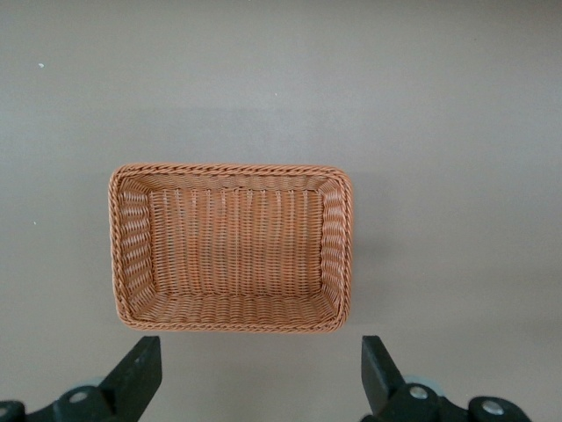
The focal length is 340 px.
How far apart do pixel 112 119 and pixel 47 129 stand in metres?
0.103

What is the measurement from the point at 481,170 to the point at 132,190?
1.749 ft

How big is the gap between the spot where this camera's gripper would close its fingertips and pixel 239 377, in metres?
0.455

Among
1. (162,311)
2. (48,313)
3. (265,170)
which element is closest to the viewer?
(265,170)

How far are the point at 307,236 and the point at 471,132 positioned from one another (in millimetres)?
300

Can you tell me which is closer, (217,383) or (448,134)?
(448,134)

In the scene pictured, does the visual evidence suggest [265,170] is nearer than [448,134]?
Yes

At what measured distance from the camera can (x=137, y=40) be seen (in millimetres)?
507

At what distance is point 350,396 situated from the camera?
568 millimetres

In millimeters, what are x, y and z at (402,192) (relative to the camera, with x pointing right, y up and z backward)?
(186, 36, -533)

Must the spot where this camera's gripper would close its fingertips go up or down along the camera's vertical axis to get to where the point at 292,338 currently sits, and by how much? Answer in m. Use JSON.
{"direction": "down", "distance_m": 0.139}

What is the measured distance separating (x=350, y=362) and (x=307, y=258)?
19.3 cm

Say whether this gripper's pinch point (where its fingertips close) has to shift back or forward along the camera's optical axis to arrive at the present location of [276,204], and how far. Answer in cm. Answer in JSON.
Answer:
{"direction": "forward", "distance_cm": 36.4}

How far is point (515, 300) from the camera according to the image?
0.551 meters

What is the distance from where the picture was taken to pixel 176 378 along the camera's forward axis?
22.18 inches

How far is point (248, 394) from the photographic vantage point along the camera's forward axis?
0.567m

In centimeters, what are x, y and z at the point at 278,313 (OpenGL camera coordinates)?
(-0.8, -14.9, -51.5)

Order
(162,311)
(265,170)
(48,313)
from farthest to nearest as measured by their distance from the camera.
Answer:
(48,313) > (162,311) > (265,170)

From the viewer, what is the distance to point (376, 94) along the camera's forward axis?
517 mm

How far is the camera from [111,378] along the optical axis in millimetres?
116

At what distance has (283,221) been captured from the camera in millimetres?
532

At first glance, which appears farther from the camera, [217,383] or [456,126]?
[217,383]

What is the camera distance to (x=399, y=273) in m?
0.546

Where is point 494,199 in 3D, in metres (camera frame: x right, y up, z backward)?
(0.334, 0.025, -0.534)

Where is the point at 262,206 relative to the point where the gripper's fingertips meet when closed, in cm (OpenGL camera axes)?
(-2.2, 7.6, -36.4)

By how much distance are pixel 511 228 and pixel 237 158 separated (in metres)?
0.449

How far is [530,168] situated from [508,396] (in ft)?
1.252
